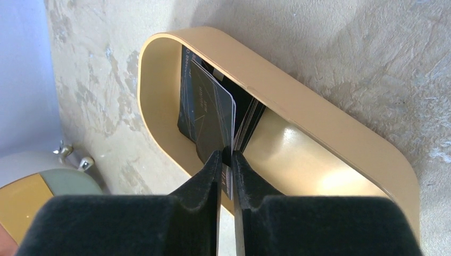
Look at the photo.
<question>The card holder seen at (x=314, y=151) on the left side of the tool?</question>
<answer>no</answer>
